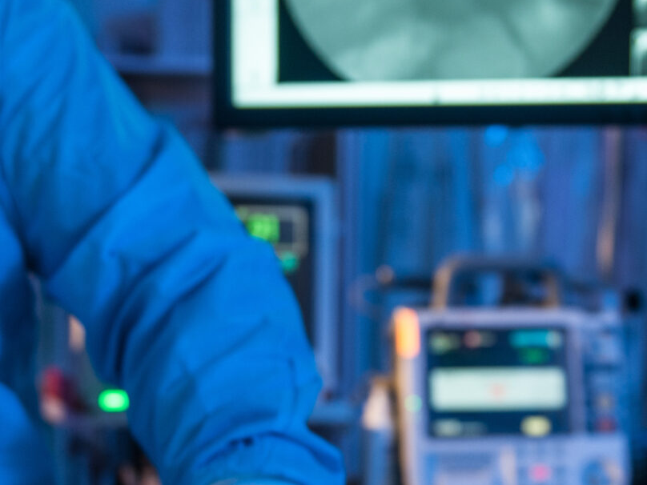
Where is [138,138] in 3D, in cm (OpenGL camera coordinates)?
(-16, 9, -96)

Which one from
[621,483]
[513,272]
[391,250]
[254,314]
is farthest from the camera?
[391,250]

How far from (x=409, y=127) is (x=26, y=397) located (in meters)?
0.50

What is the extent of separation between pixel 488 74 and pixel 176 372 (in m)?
0.54

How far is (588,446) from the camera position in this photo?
1.92 meters

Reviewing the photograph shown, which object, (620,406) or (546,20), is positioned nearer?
(546,20)

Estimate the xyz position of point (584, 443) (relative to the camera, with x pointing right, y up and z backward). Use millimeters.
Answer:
(464, -358, -1920)

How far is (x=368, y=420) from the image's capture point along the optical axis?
195cm

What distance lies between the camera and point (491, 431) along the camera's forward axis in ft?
6.32

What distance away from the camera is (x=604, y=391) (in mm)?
1975

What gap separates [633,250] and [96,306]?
230 centimetres

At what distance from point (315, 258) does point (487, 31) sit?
124 centimetres

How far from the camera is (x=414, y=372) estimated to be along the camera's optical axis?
1.94m

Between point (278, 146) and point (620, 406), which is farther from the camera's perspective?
point (278, 146)

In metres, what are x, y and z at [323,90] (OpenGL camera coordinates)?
(0.00, 0.17, -1.22)

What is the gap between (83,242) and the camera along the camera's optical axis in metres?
0.91

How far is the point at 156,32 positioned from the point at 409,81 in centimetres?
185

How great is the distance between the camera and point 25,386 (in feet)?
3.30

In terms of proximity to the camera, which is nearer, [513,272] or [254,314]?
[254,314]

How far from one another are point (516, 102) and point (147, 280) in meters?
0.49

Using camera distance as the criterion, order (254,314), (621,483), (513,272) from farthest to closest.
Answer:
(513,272) → (621,483) → (254,314)

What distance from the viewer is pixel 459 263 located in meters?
2.06

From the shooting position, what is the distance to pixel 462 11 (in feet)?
3.99
